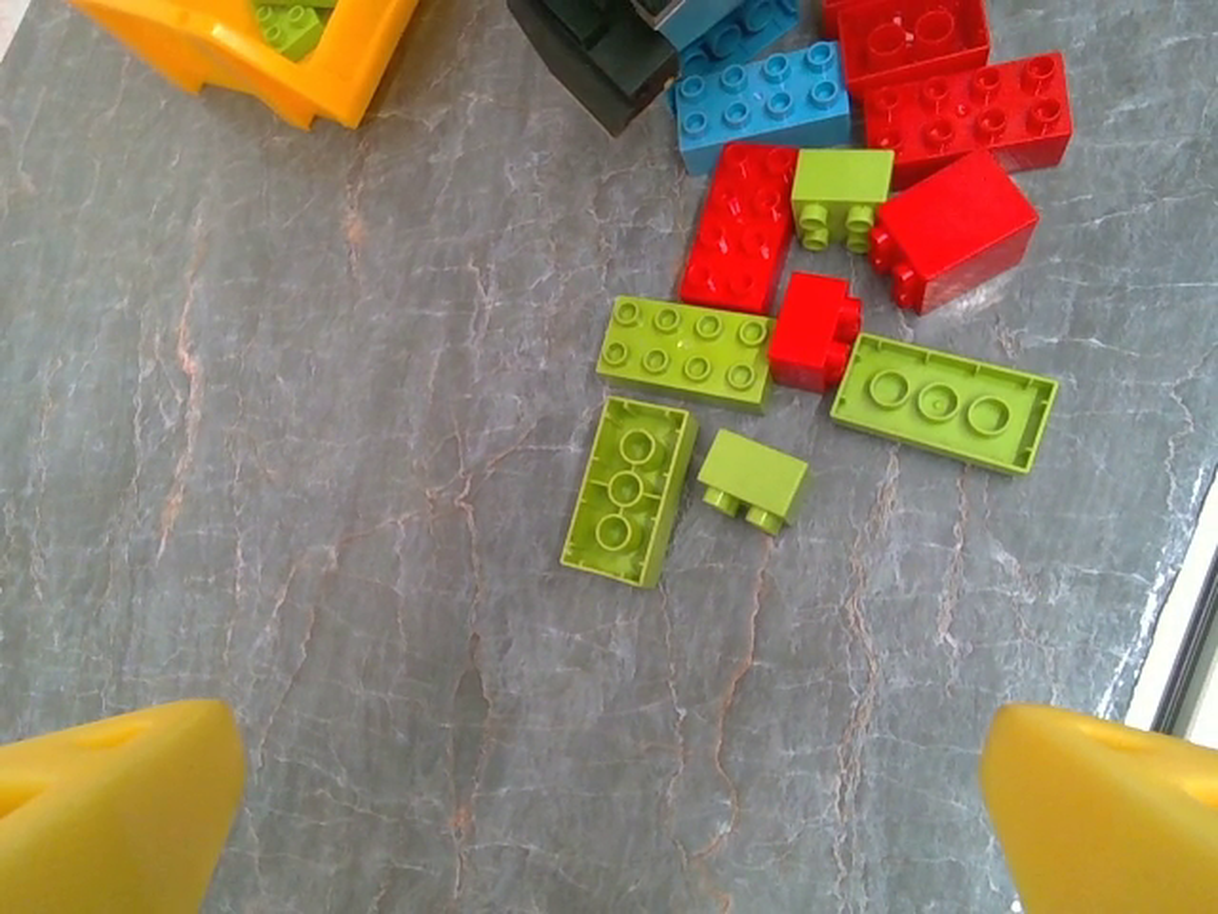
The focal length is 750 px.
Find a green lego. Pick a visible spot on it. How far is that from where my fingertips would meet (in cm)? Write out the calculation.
Where the fingertips would meet: pixel (609, 736), depth ≈ 9.4 cm
Green lego: pixel (971, 410), depth ≈ 24.4 cm
Ahead = object depth - fingertip depth = 24.4 - 9.4 = 15.0 cm
Right of the fingertips ≈ 12.1 cm
Down from the fingertips ≈ -5.1 cm
Distance = sqrt(ahead^2 + right^2 + down^2) = sqrt(15.0^2 + 12.1^2 + (-5.1)^2) = 19.9 cm
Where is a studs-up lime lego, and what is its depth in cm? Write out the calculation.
Pixel: (705, 353)
Edge pixels: (606, 337), (767, 365)
Span in the image = sqrt((767 - 606)^2 + (365 - 337)^2) = 163 px
Real span ≈ 6.2 cm
Distance from the camera = focal length * real span / span in the image = 750 * 6.2 / 163 = 28.5 cm
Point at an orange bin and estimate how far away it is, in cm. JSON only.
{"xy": [200, 42], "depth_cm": 31.9}
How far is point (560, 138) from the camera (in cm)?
33.3
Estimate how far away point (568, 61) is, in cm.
24.5
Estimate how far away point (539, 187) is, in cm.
33.2
